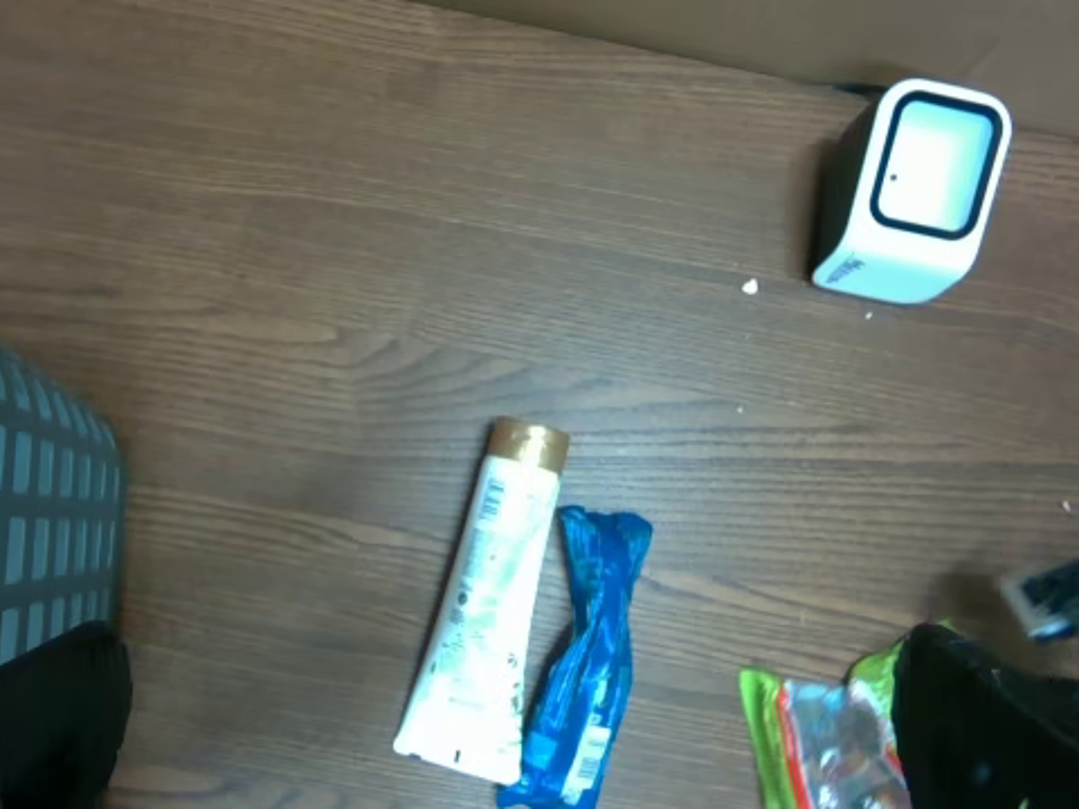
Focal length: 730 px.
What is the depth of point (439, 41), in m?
0.53
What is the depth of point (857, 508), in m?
0.50
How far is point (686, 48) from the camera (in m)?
0.54
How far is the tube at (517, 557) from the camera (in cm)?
43.7
